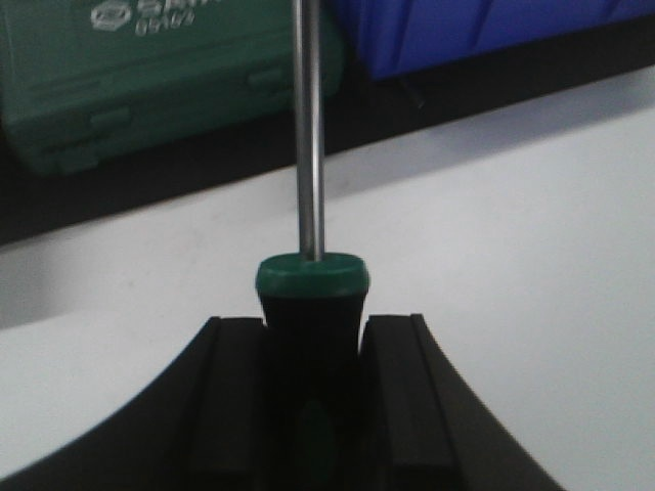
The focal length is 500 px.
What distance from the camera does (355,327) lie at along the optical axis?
0.324 feet

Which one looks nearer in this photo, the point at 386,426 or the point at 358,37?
the point at 386,426

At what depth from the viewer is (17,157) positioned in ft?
1.601

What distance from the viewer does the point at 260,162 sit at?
0.566m

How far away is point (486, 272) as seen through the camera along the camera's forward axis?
1.656ft

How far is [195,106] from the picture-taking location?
0.517m

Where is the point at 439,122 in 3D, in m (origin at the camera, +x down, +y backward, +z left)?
(-0.121, -0.612, -0.148)

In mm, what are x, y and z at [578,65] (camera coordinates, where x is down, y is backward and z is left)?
(-199, -650, -333)

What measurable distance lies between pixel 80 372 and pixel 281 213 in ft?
0.789

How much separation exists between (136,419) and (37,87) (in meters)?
0.499

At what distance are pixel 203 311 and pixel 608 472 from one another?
364 mm

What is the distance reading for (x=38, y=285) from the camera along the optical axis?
1.607 ft

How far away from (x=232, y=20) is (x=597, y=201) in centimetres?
43.7

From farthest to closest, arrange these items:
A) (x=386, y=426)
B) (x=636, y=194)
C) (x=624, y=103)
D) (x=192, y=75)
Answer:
(x=624, y=103) > (x=636, y=194) > (x=192, y=75) > (x=386, y=426)

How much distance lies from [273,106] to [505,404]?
368mm

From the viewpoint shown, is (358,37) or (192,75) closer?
(192,75)

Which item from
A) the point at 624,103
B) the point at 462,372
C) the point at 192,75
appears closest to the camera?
the point at 462,372

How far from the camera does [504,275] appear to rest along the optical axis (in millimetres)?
503

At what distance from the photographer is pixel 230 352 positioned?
9.1 cm

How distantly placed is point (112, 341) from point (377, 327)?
1.382ft

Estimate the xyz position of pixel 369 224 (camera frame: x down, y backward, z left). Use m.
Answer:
(0.002, -0.536, -0.057)

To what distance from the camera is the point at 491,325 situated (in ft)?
1.552
